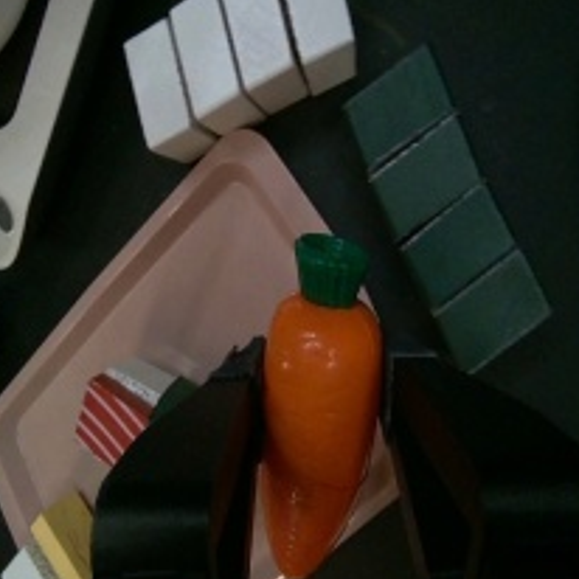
**Question:** Which of pixel (46,406) and pixel (467,299) is at the front, depth-wise? Reply in plain English.
**Answer:** Pixel (467,299).

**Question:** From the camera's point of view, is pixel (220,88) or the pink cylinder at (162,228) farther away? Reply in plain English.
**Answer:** There isn't a pink cylinder in this view.

**Question:** Pixel (66,319) is less than 100 mm from camera, true?
**Answer:** no

**Question:** Give a pixel on the big salmon-pink plate, and its distance along the optical axis in millimeters.
**Answer:** (195,338), 232 mm

